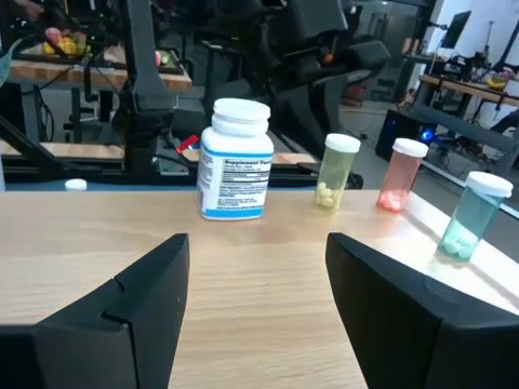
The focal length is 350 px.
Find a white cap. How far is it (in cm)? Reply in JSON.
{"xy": [489, 184], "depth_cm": 23.7}
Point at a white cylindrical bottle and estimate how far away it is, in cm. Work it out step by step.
Position in the image: (237, 146)
Edge pixels: (200, 157), (270, 162)
Size in pixels = √((270 − 200)² + (162 − 157)²) = 70 px
Physical size ≈ 4.9 cm
Distance = focal length × physical size ÷ size in pixels = 350 × 4.9 ÷ 70 = 24.5 cm
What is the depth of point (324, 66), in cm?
32.9
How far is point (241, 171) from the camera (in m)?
0.245
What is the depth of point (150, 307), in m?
0.067
